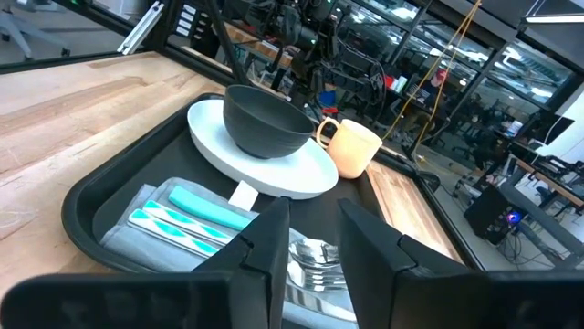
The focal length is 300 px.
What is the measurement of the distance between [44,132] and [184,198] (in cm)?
17.0

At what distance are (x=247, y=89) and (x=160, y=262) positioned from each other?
0.332 meters

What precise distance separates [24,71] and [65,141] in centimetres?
16.1

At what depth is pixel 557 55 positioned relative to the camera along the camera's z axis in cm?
363.6

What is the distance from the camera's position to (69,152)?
30.9cm

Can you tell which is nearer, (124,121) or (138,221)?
(138,221)

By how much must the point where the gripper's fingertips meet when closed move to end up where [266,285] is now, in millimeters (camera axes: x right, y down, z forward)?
(-15, 7, -48)

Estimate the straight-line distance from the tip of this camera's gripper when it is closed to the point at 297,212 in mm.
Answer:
302

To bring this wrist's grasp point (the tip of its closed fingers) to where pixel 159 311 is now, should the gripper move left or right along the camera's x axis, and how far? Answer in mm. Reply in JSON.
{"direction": "left", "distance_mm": 26}

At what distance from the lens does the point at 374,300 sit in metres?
0.072

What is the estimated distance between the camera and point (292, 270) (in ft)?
0.992

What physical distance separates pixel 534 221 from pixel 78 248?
370.2cm

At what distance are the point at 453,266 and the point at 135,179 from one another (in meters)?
0.322

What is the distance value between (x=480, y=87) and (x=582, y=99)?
1.006 metres

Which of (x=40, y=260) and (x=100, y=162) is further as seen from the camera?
(x=100, y=162)

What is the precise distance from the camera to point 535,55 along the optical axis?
3.716 m

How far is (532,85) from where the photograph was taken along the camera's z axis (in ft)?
12.470

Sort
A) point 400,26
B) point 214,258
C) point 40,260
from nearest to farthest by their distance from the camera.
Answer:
1. point 214,258
2. point 40,260
3. point 400,26

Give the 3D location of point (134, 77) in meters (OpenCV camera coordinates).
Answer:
(-0.280, -0.154, 0.534)

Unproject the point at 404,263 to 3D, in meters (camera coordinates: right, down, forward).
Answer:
(0.024, 0.021, 0.062)

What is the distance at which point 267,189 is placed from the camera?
388mm

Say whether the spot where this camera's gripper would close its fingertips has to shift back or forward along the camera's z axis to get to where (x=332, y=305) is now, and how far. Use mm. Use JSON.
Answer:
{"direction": "forward", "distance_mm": 174}

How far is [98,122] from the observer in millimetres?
372

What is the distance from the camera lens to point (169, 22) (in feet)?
2.262

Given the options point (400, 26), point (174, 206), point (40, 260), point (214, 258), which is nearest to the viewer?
point (214, 258)

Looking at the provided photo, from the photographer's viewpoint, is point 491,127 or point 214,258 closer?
point 214,258

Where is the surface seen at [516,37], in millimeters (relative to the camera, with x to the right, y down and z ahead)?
(2863, -1578, 3700)
